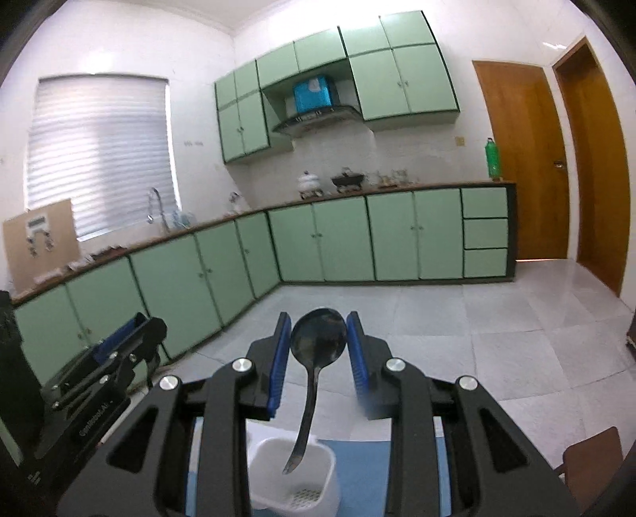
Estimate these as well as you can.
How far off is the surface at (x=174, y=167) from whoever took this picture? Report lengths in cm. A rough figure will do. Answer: It's roughly 182 centimeters from the lens.
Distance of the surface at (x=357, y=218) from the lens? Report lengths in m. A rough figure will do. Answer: 1.88 meters from the camera.
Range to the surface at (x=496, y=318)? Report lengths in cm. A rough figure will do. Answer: Roughly 117 centimeters from the viewpoint.
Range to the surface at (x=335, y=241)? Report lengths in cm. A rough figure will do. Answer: Somewhere near 203 centimeters.
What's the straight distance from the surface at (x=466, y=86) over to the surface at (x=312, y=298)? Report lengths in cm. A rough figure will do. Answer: My estimate is 240 centimeters.
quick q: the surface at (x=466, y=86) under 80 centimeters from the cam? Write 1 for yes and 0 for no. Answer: 0
